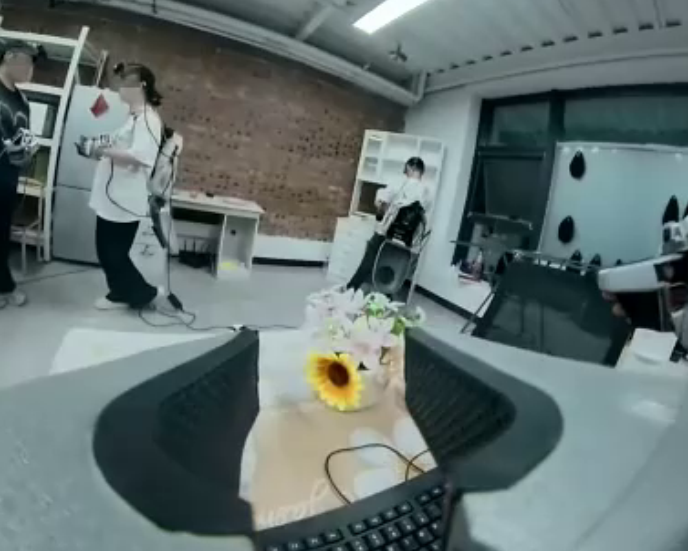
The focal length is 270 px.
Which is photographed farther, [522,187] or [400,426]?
[522,187]

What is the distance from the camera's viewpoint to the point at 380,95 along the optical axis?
332.8cm

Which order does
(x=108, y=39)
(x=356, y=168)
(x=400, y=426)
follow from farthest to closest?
(x=356, y=168), (x=108, y=39), (x=400, y=426)

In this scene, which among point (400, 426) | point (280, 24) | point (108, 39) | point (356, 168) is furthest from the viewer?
point (356, 168)

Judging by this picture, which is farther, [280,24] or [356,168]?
[356,168]

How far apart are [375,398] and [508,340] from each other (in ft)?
2.173

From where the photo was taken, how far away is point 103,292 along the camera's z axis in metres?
1.773

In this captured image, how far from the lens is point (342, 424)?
44.1 cm

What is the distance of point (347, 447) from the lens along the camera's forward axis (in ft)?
1.312

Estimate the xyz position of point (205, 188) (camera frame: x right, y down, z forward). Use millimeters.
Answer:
(-1550, -895, 2750)

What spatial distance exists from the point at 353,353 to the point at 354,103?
145.00 inches

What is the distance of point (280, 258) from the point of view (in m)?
3.521

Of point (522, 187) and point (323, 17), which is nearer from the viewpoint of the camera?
point (323, 17)

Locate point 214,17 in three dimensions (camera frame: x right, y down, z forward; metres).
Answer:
(-1.280, -2.361, 1.708)

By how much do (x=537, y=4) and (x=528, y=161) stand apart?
1657 mm

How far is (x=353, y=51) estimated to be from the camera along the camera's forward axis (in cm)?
274.8

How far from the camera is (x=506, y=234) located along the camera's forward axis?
2.909 meters

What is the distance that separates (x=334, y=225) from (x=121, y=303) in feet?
8.817

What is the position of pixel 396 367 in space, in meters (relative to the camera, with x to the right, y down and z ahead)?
(0.090, 0.161, 0.484)

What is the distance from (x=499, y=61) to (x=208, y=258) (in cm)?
398.8

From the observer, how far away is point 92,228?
1890mm

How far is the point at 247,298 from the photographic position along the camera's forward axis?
248.8 cm

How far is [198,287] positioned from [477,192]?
328.7 centimetres
